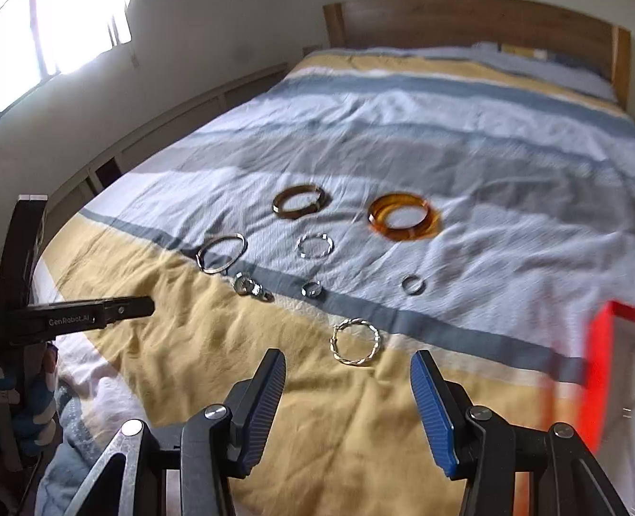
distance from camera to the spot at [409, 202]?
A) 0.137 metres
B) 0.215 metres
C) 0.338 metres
C)
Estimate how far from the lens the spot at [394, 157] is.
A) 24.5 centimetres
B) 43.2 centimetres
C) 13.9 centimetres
B)
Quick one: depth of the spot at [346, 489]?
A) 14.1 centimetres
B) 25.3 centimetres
A)
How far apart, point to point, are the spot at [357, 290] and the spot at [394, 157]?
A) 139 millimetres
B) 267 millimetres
B)
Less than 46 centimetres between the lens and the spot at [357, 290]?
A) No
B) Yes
B)
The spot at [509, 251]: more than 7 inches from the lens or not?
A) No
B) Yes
B)
